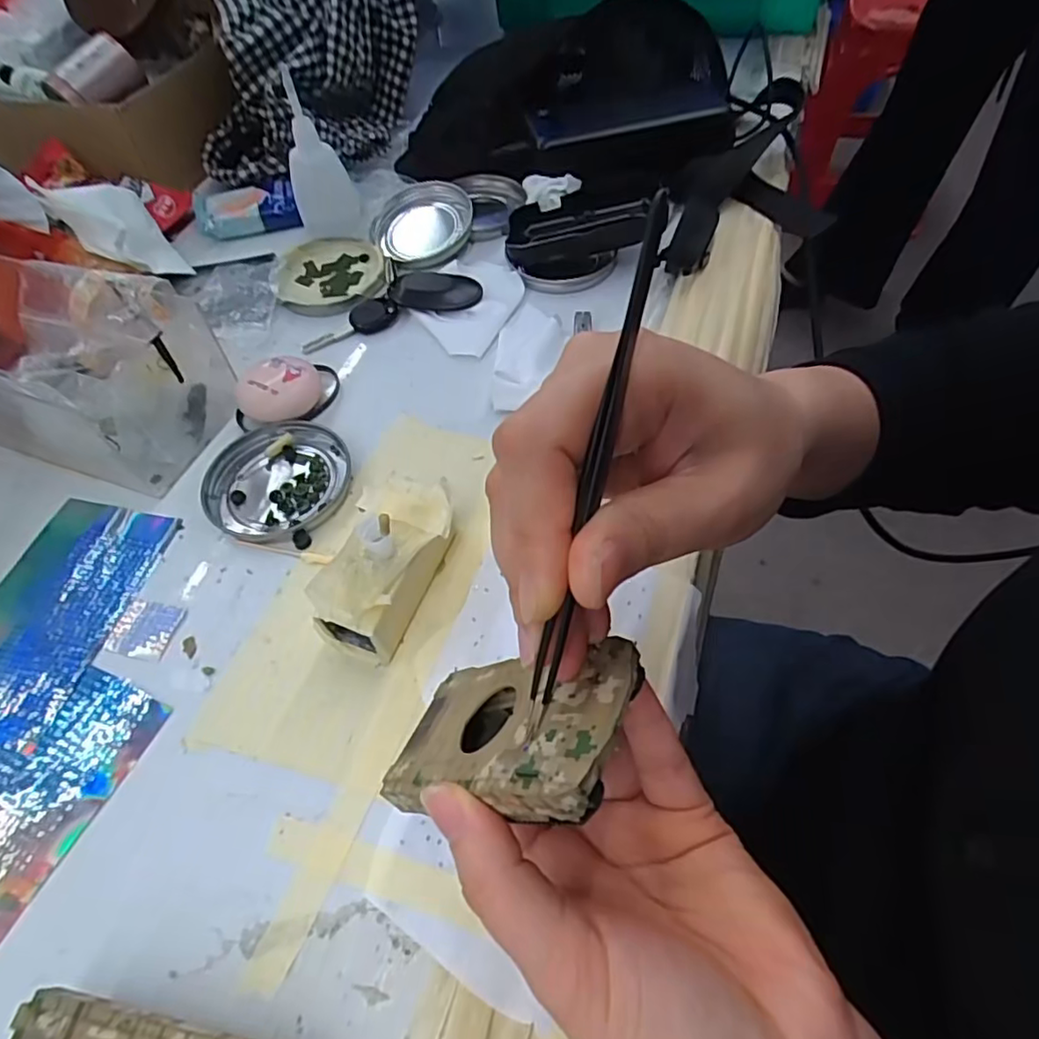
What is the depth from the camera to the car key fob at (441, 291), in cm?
42.2
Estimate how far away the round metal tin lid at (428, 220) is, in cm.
45.9
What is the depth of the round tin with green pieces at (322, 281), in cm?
44.4
